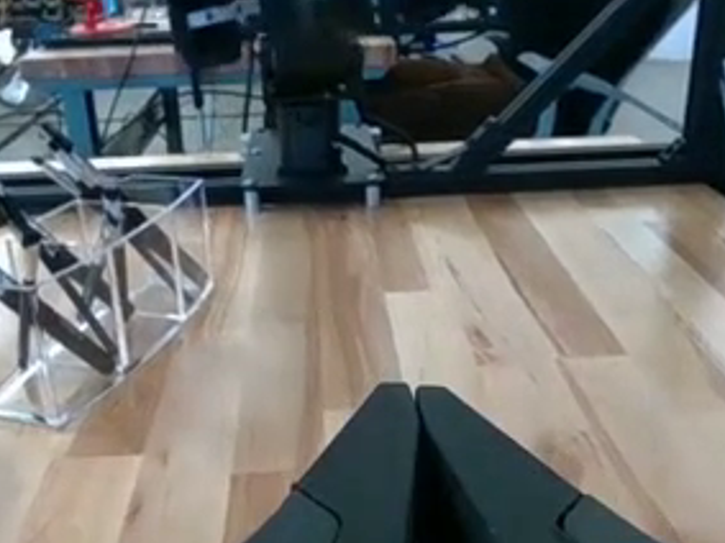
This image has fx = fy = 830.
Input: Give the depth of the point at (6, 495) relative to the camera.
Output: 37.1 cm
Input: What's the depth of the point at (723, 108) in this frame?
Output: 73.3 cm
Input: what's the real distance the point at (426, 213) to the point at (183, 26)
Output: 25.8 cm
